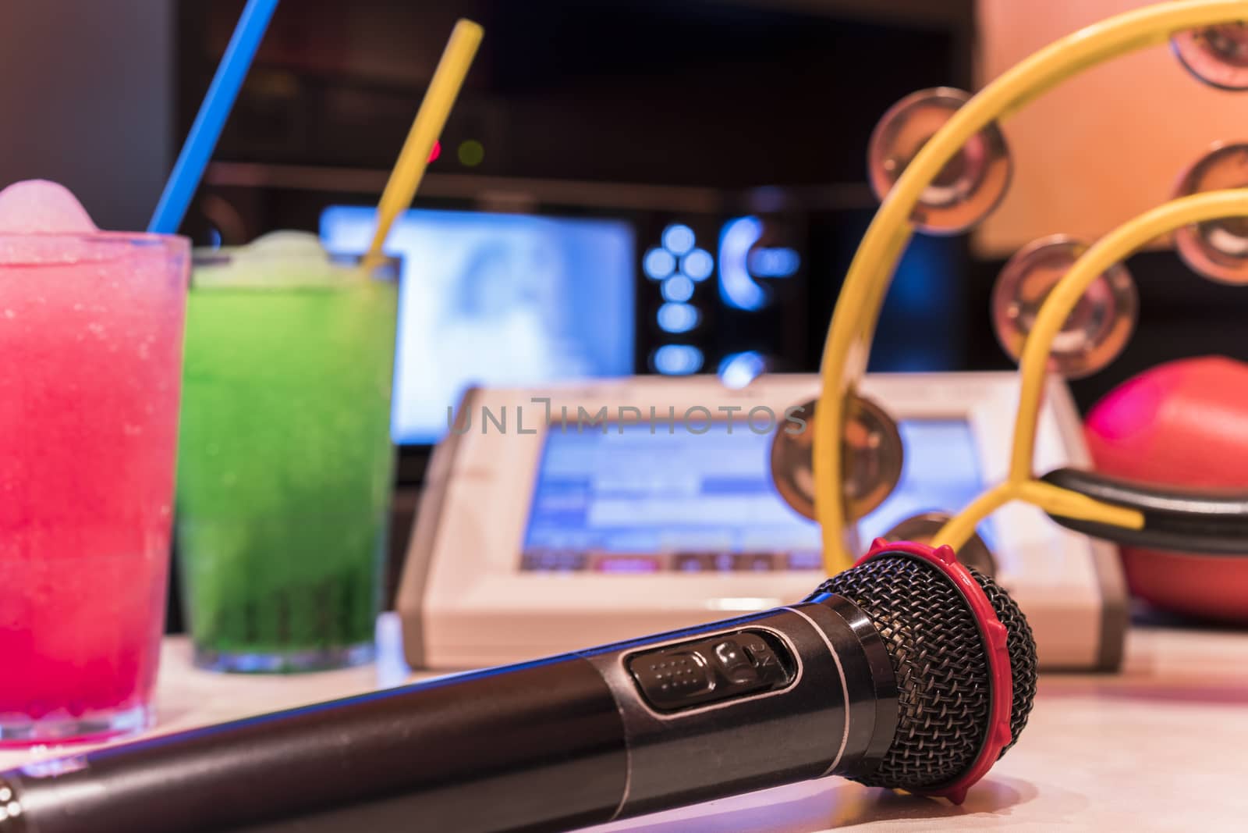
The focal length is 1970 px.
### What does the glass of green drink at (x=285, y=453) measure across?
approx. 6.8 cm

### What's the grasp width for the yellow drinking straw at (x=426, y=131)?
approx. 0.8 cm

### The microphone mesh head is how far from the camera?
approx. 48.8 cm

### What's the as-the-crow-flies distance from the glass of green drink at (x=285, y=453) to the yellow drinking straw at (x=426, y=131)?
approx. 11.2 cm

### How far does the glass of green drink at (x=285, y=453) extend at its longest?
approx. 14.1 cm

